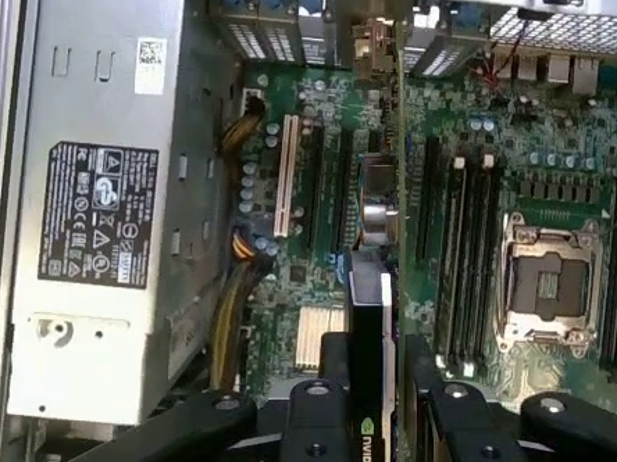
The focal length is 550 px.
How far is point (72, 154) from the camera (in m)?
0.250
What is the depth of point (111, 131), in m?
0.251
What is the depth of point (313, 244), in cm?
39.6
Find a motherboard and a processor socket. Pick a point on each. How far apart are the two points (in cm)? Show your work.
Motherboard: pixel (544, 175), depth ~ 39.8 cm
Processor socket: pixel (549, 267), depth ~ 39.6 cm
Difference across the image ~ 6.6 cm
Depth difference = 39.8 - 39.6 = 0.2 cm
Distance = sqrt(difference across the image**2 + depth difference**2) = sqrt(6.6**2 + 0.2**2) = 6.6 cm
